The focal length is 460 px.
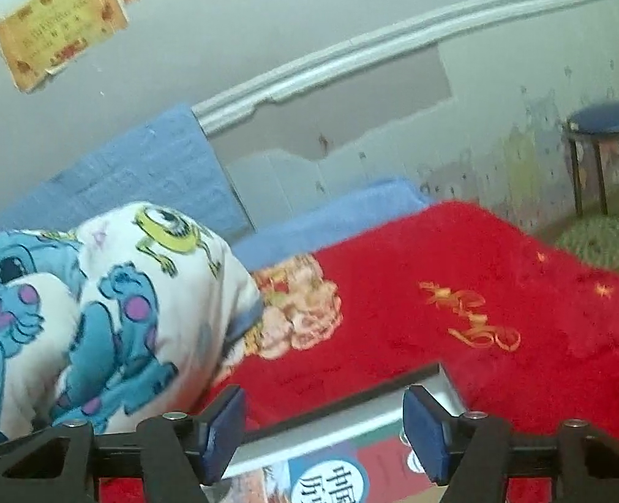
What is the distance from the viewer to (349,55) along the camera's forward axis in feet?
4.00

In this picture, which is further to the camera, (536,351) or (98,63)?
(98,63)

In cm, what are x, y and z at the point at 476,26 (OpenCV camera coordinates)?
(50.9, -71.2, 123.7)

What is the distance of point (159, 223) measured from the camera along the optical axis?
2.224ft

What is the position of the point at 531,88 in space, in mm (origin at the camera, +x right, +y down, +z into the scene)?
(726, -554, 1322)

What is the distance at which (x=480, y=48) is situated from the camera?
126.0 cm

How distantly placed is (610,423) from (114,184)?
127.1cm

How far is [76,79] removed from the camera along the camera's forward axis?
43.82 inches

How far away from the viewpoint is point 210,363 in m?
0.64

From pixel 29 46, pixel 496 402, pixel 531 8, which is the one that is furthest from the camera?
pixel 531 8

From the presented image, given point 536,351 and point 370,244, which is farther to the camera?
point 370,244

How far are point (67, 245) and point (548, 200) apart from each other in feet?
4.85

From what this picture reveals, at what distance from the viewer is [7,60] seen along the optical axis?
104.5cm

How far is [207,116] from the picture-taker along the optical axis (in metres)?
1.21

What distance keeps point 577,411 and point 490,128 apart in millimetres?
1202

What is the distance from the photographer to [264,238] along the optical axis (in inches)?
43.69

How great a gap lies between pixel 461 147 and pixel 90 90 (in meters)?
1.12

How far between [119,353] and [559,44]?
5.176ft

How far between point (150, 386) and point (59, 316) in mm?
184

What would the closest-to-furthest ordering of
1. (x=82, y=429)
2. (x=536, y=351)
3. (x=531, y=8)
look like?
(x=82, y=429) → (x=536, y=351) → (x=531, y=8)

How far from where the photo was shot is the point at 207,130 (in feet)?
4.02

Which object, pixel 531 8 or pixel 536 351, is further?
pixel 531 8

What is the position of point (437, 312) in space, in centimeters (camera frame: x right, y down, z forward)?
(16.3, 7.7, 56.3)
